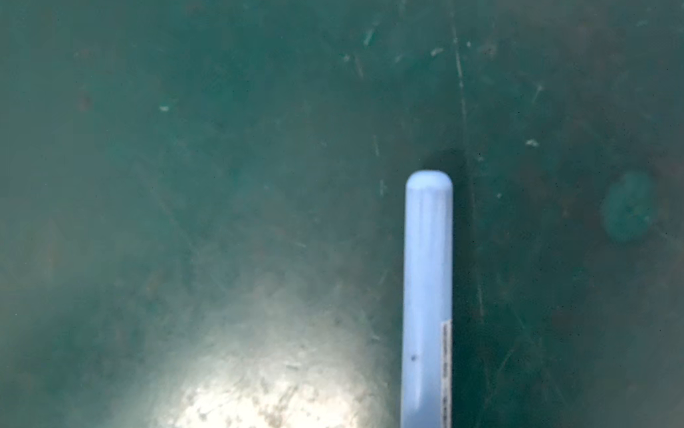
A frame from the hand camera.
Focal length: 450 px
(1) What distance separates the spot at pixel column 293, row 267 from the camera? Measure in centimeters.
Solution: Close to 11.3 centimeters.
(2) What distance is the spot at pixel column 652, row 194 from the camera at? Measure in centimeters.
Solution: 8.9 centimeters, roughly.
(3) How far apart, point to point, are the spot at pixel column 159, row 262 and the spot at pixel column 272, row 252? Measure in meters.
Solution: Roughly 0.029 meters in a straight line.
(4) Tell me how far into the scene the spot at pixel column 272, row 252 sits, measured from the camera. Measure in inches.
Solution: Close to 4.5 inches.
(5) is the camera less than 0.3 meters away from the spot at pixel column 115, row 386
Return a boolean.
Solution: true
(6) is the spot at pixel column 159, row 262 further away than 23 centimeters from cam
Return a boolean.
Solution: false
